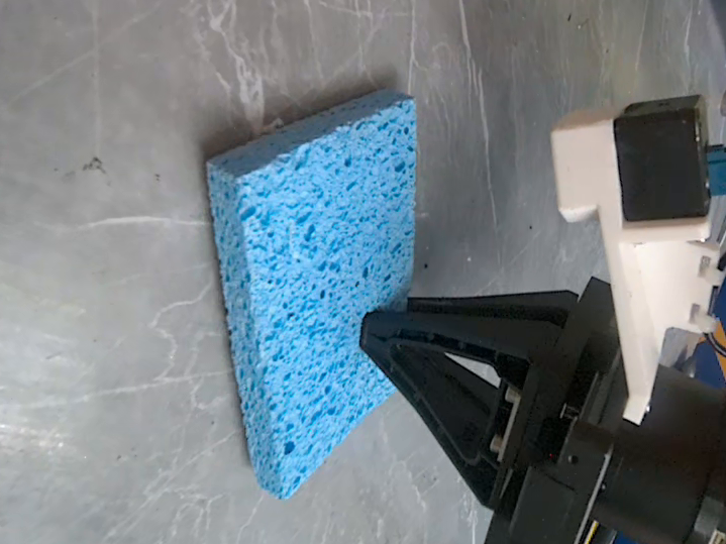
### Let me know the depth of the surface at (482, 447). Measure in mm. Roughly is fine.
245 mm

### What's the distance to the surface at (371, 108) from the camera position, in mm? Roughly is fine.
227 mm

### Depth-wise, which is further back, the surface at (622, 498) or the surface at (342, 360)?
the surface at (342, 360)

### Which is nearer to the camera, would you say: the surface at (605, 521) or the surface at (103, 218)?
the surface at (103, 218)

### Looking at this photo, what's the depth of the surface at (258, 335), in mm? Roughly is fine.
223 mm

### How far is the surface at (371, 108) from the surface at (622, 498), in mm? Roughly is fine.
145 mm

